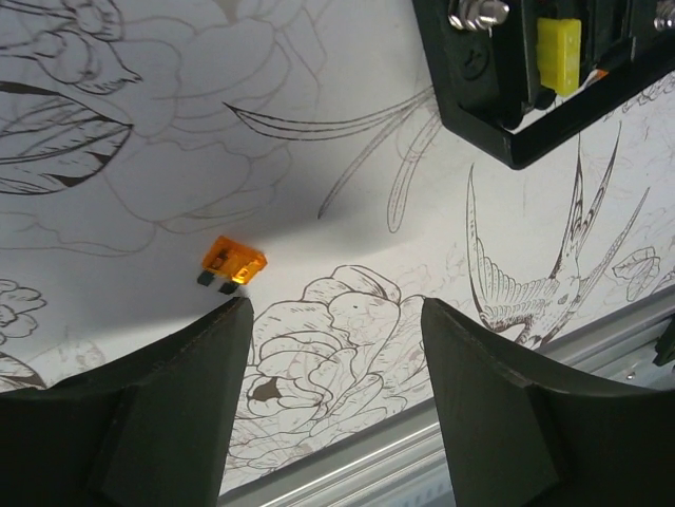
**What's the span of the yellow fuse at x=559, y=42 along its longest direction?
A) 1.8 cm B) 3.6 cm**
A) 1.8 cm

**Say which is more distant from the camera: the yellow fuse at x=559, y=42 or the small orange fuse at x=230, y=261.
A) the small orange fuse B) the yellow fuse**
A) the small orange fuse

